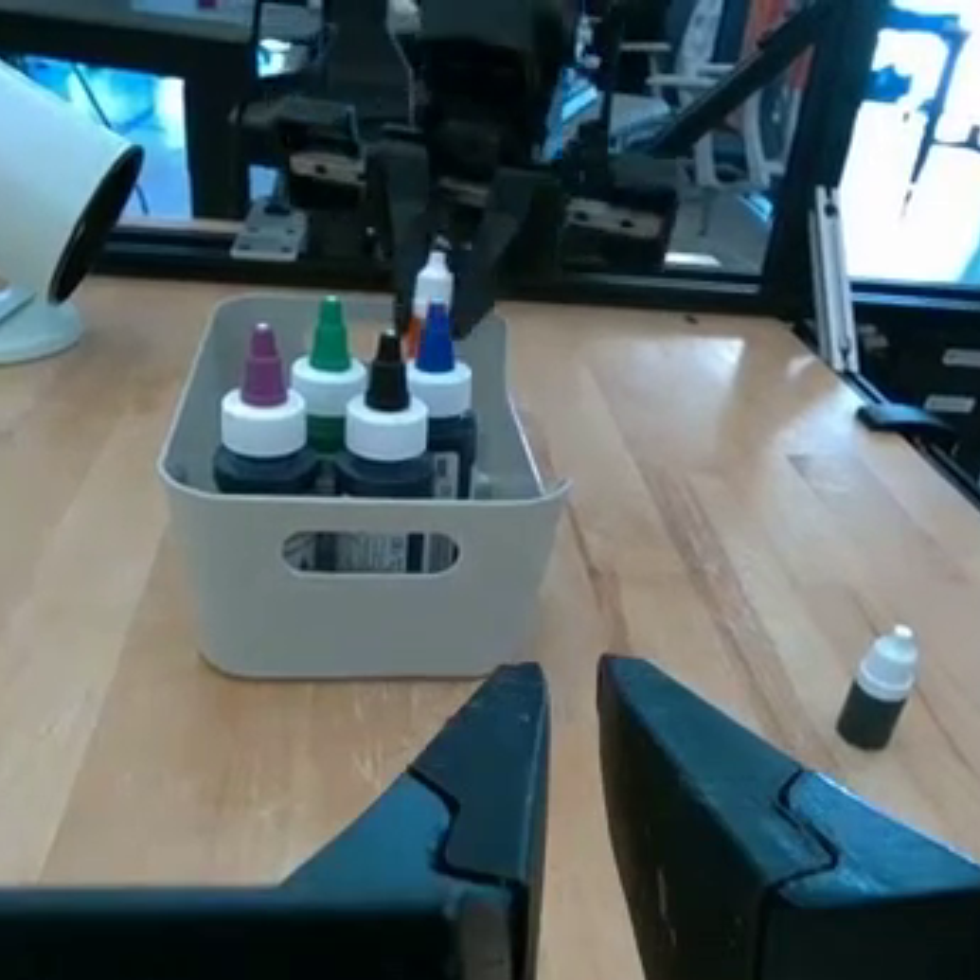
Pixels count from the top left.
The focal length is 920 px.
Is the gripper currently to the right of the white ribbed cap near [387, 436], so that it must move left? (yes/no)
Yes.
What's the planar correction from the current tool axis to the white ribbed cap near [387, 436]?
Left 4.0 cm; down 2.1 cm.
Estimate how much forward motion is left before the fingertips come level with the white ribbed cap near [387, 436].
19.5 cm.
